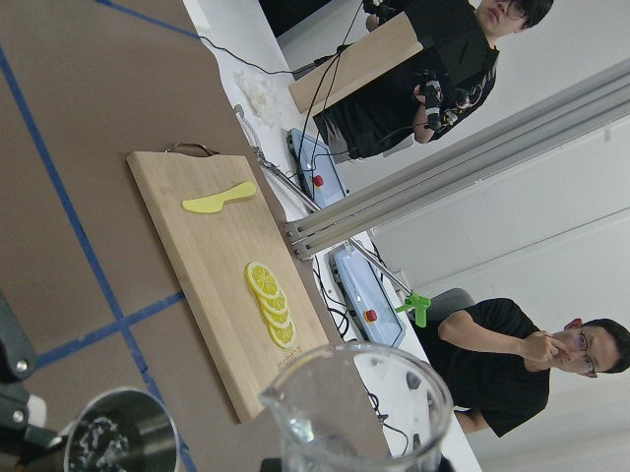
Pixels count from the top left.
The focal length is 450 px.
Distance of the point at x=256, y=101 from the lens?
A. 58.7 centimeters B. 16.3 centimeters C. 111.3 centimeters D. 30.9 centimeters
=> C
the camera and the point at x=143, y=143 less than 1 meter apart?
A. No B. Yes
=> B
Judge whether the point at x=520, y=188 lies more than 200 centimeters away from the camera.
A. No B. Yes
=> B
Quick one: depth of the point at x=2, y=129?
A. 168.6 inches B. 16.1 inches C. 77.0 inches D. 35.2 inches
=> B
